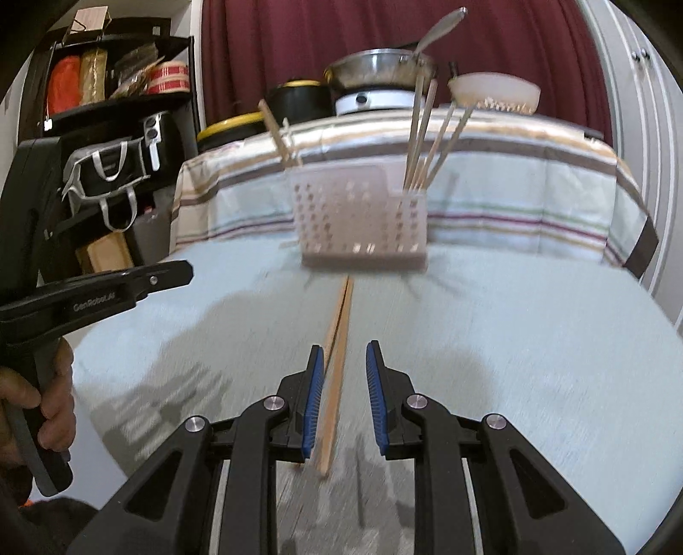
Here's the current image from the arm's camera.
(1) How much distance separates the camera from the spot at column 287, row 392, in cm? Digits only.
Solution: 8
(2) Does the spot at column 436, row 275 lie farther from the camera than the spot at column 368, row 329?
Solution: yep
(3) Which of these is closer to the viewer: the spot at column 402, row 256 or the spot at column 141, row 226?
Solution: spot at column 402, row 256
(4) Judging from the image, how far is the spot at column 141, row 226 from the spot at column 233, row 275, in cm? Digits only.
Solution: 70
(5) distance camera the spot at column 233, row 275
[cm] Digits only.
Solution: 40
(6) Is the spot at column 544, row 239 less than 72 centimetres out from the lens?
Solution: yep
